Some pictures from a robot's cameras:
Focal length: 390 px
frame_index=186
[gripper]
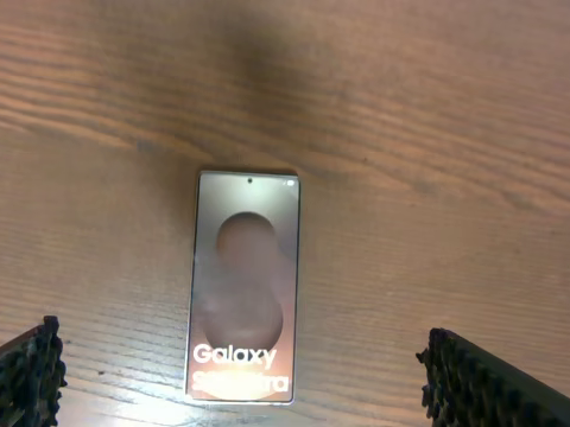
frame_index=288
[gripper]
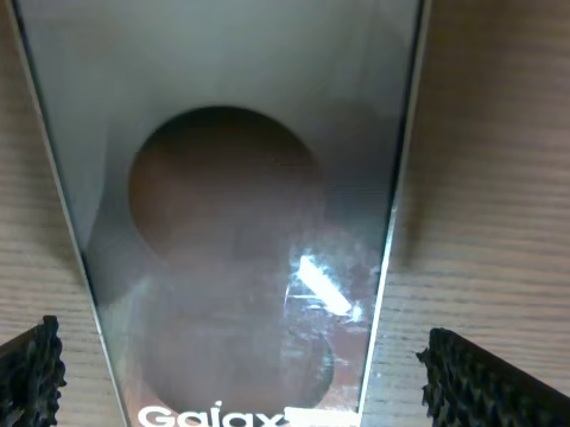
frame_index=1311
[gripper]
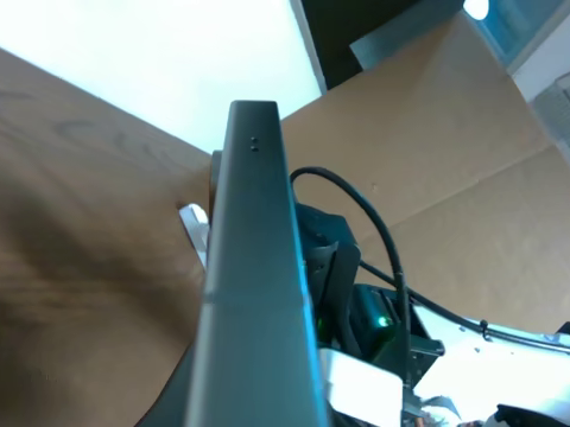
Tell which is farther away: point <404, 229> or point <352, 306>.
point <404, 229>

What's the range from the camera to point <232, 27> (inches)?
25.9

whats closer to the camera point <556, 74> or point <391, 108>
point <391, 108>

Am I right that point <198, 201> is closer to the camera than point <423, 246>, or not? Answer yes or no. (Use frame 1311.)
Yes

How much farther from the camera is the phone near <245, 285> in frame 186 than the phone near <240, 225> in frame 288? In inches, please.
7.1

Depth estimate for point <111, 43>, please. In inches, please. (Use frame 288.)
3.0

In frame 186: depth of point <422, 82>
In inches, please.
13.2

